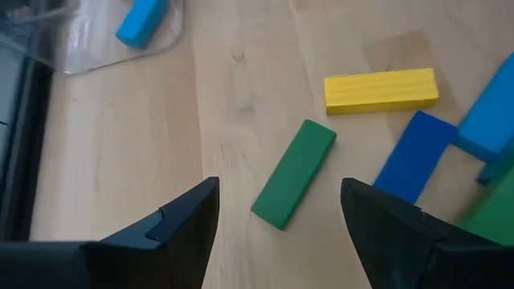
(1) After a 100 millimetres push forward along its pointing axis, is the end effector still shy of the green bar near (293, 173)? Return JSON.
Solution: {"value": false}
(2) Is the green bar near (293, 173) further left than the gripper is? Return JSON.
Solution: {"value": false}
